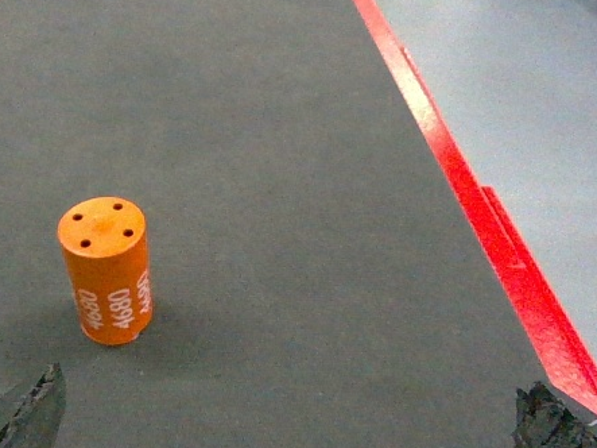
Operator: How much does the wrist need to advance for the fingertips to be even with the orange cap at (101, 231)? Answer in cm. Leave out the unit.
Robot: 16.5
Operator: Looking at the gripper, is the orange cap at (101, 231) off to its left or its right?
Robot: left
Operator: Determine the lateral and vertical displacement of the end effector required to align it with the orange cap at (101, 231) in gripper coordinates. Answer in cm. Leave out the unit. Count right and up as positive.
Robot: -8.3, -6.5
